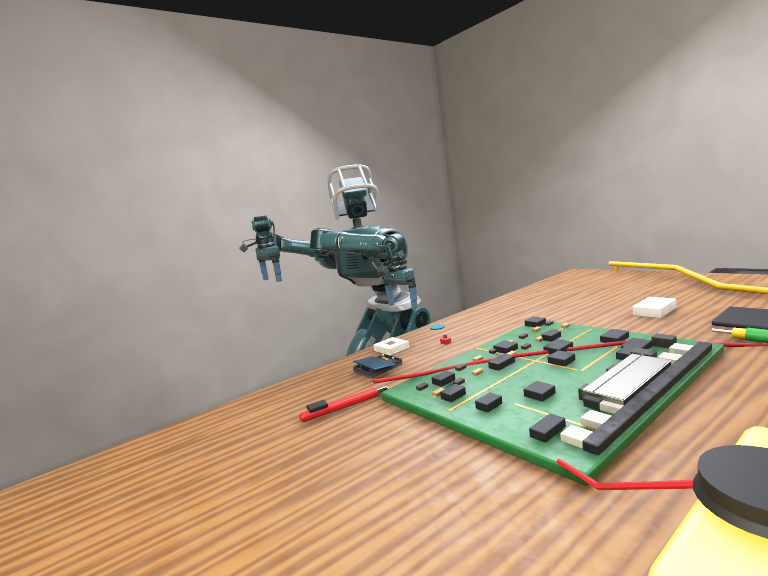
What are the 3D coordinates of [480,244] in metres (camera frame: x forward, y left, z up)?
(4.324, -0.934, 0.421)

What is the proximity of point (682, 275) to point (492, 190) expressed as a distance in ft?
7.419

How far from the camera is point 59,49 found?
97.91 inches

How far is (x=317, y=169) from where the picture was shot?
353.8 centimetres

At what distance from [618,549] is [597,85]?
335.0 centimetres

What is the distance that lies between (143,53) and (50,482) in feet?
8.706

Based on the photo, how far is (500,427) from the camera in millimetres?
923

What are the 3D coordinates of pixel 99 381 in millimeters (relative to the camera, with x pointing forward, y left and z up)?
(2707, 1724, -567)

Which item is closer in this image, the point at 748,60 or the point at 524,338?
the point at 524,338

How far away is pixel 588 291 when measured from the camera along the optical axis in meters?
1.960

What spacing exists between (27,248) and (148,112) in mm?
1055

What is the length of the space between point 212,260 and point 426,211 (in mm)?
2079

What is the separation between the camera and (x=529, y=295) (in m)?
2.037

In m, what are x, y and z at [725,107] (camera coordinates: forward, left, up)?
(2.655, -2.030, 1.073)

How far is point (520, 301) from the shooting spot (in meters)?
1.957

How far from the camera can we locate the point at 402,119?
404.3 centimetres

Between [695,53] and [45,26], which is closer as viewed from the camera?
[45,26]

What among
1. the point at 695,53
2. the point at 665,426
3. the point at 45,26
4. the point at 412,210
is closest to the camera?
the point at 665,426

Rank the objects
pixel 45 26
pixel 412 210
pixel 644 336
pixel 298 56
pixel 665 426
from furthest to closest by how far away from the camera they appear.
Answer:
pixel 412 210, pixel 298 56, pixel 45 26, pixel 644 336, pixel 665 426

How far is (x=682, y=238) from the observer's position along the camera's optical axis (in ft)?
9.795

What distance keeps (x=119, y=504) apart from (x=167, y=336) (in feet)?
7.310

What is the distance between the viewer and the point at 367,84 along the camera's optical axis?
378.2cm

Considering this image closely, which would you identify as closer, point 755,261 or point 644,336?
point 644,336
